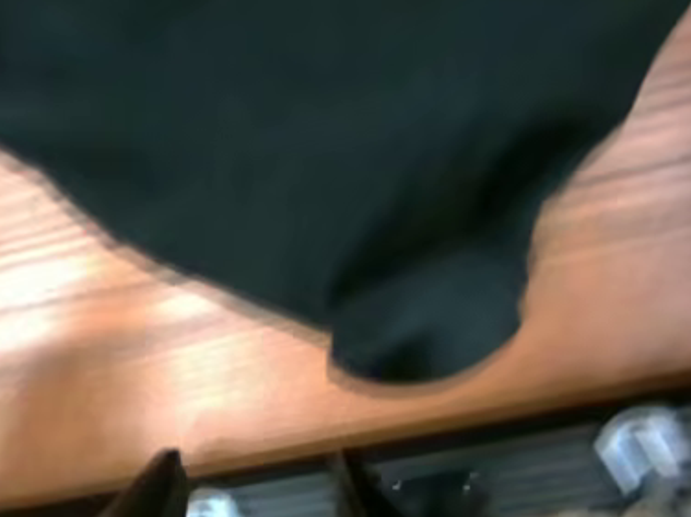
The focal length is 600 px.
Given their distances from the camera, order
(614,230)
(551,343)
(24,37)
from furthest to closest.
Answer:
(551,343) > (614,230) > (24,37)

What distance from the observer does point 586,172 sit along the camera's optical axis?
0.231 m

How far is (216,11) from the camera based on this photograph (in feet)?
0.629

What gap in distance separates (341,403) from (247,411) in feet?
0.150

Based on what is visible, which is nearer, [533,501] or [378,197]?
[378,197]

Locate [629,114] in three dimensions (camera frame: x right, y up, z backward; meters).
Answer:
(0.097, 0.049, -0.221)

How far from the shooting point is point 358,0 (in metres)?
0.194

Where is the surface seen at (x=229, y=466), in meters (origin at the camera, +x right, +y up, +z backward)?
(-0.061, -0.109, -0.306)

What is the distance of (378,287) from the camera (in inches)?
9.86

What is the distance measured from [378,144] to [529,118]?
2.06 inches

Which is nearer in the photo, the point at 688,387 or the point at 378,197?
the point at 378,197

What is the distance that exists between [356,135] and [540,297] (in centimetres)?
10.6

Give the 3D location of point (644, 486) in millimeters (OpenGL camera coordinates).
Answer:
(133, -103, -286)

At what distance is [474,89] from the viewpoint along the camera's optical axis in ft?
0.695

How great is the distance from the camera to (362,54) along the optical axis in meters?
0.203

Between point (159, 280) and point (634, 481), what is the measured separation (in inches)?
9.05

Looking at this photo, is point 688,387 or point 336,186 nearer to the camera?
point 336,186

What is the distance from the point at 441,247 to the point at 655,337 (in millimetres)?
107

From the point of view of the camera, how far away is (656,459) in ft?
0.892

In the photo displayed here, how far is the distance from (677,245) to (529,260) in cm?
5.6

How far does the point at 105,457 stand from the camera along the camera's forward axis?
0.298 m

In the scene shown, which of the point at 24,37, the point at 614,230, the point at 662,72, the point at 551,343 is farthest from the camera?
the point at 551,343

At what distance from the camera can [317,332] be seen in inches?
10.31
